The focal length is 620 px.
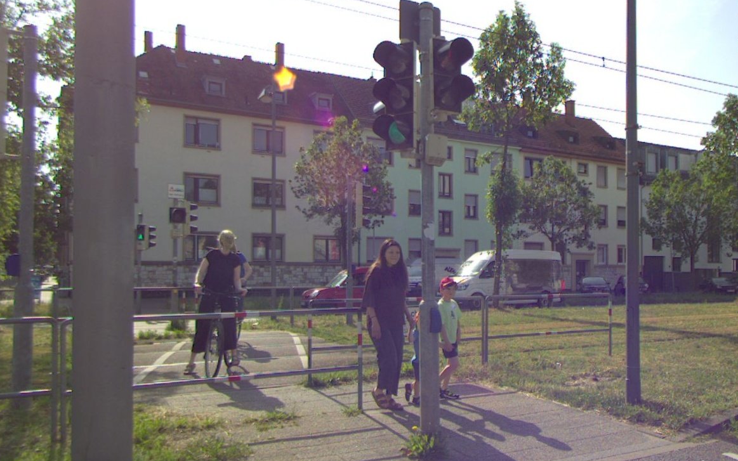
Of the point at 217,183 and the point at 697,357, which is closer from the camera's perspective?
the point at 697,357

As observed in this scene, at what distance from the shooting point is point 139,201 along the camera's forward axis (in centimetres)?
3494

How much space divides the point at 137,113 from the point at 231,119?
197 inches

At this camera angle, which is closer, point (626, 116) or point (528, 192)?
point (626, 116)

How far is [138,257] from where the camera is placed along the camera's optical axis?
1367 inches

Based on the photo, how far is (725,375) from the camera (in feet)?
23.2

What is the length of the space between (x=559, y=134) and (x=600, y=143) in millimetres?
4213

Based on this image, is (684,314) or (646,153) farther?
(646,153)

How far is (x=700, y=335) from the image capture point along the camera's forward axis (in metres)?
11.6

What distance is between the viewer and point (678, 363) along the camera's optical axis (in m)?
8.13

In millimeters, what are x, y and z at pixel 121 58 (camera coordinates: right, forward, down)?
(-1560, 4192, -1051)

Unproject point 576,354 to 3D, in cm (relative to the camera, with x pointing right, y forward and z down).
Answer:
(306, 892, 175)

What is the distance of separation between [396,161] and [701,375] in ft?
116

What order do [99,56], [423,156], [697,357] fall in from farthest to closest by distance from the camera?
[697,357] → [423,156] → [99,56]

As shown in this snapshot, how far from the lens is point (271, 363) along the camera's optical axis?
8507 millimetres

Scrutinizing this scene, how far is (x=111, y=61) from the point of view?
415 centimetres

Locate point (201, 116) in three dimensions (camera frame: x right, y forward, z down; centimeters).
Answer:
(-937, 3671, -615)

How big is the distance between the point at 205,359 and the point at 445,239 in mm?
35554

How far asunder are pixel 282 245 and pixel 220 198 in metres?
4.43

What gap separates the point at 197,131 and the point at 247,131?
4703 millimetres

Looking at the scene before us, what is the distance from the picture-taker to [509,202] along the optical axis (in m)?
19.6

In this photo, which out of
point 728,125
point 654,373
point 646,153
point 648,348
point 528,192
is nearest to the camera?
point 654,373

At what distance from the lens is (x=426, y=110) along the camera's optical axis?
5.02 meters
